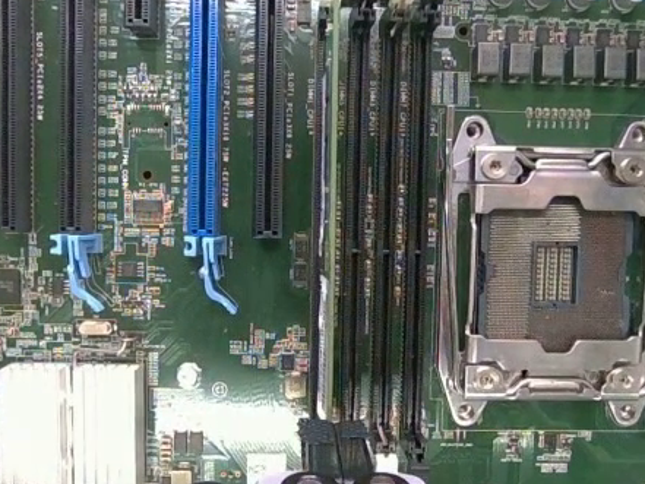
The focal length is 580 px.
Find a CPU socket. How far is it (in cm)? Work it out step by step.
Pixel: (553, 293)
Edge pixels: (557, 148), (557, 399)
Size in the image = 399 - 148 = 251 px
Real size: about 8.3 cm
Distance from the camera = focal length * real size / size in the image = 580 * 8.3 / 251 = 19.2 cm
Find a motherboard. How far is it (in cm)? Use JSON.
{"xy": [218, 176], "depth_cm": 18.5}
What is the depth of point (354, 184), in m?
0.187
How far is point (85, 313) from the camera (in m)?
0.190
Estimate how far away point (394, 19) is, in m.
0.180
